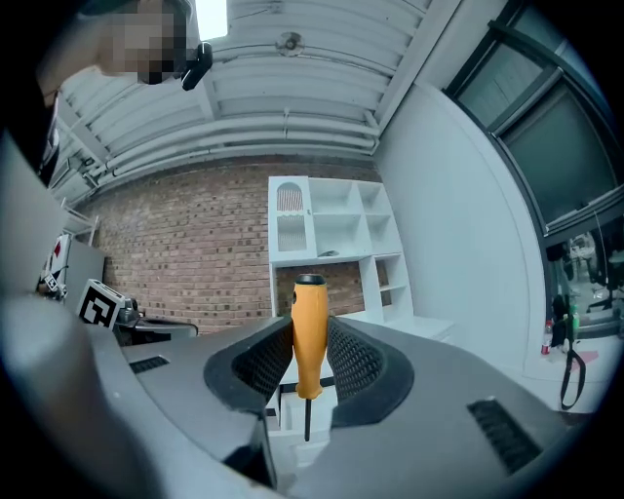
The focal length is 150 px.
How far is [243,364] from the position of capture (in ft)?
0.182

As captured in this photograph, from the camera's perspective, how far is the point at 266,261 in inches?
46.69

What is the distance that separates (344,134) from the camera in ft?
4.605

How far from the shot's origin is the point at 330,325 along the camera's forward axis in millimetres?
101

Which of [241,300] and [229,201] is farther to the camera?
[229,201]

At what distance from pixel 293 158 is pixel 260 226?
924 millimetres

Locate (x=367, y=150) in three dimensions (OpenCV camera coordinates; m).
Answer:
(0.675, -1.181, 1.552)

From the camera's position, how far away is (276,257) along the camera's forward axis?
0.885m

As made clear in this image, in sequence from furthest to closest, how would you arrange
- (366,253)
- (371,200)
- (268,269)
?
1. (371,200)
2. (268,269)
3. (366,253)

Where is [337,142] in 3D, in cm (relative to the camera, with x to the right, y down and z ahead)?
(30.0, -120.2, 147.8)

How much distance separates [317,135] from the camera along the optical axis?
1308mm

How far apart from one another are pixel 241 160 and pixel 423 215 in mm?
1939

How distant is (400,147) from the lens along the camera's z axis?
124.2cm

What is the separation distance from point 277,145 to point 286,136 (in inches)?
5.98

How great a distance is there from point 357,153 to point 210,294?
2245 millimetres

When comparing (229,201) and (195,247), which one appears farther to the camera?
(229,201)

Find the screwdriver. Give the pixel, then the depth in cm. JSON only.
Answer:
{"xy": [308, 331], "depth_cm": 10.0}

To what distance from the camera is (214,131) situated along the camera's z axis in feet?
3.463
